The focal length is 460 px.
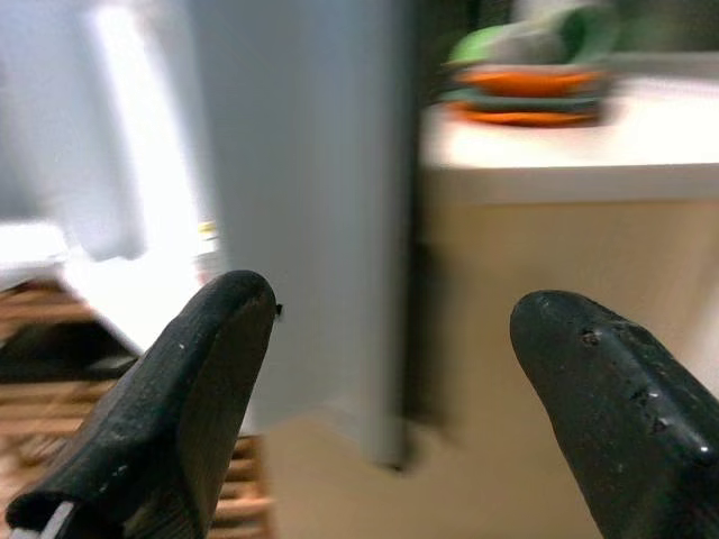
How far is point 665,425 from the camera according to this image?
5.9 centimetres

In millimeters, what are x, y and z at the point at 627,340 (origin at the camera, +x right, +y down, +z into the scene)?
(41, 12, 70)

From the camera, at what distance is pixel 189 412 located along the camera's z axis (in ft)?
0.199

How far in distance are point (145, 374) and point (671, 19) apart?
116.0cm

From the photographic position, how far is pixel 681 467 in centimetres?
5.6

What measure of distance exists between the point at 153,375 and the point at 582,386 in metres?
0.067

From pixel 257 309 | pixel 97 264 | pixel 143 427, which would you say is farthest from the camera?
pixel 97 264

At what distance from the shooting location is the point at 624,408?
0.065m

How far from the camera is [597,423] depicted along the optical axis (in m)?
0.072

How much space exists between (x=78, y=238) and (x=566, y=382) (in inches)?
18.77

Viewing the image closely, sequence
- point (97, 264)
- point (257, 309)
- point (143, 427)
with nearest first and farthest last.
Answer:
point (143, 427)
point (257, 309)
point (97, 264)

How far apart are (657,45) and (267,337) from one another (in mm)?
1097

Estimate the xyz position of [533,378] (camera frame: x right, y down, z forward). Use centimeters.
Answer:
(3.6, 2.4, 9.6)

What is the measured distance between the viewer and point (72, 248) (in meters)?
0.441

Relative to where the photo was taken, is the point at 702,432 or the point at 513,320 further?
the point at 513,320

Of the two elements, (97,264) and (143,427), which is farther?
(97,264)

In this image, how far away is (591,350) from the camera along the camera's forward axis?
7.3 centimetres

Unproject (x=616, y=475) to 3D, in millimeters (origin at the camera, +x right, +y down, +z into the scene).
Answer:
(38, 32, 68)

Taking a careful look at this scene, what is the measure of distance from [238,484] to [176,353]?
0.671m

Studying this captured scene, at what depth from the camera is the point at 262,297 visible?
0.309ft

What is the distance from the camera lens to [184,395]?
0.197 feet

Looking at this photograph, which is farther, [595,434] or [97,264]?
[97,264]
